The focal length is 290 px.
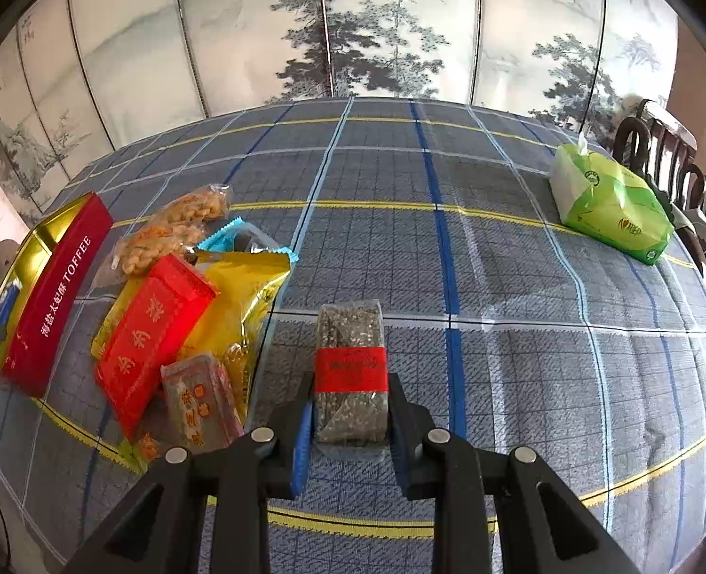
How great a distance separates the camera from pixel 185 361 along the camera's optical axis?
116mm

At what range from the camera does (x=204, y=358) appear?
11.6 centimetres

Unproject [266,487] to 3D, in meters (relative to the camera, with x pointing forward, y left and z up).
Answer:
(0.060, 0.023, -0.052)

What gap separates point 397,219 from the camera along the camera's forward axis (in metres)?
0.21

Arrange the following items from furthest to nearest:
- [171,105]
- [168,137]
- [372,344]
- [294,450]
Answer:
[171,105]
[168,137]
[372,344]
[294,450]

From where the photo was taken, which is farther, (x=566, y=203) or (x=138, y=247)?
(x=566, y=203)

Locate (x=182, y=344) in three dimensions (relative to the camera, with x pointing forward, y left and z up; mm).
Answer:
(135, 92, -30)

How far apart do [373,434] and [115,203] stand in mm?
433

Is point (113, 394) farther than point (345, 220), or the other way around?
point (345, 220)

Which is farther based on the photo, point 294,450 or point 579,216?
point 579,216

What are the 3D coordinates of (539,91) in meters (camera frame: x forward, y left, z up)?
(0.710, -0.680, 0.731)

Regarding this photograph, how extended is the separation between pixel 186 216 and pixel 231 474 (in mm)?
220

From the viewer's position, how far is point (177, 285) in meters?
0.14

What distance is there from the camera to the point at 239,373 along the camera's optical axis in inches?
5.27

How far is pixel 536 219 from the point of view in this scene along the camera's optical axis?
21.6 cm

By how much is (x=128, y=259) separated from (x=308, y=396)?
0.17 metres

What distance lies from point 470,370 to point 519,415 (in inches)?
1.44

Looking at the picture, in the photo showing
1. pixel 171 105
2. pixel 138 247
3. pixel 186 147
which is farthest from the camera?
pixel 171 105

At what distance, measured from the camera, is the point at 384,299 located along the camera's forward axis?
16.9 centimetres

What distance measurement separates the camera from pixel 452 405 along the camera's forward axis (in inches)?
5.00

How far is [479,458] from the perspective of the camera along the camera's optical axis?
67 mm

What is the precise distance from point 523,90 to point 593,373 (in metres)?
1.09

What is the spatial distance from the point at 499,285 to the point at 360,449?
13.5 cm
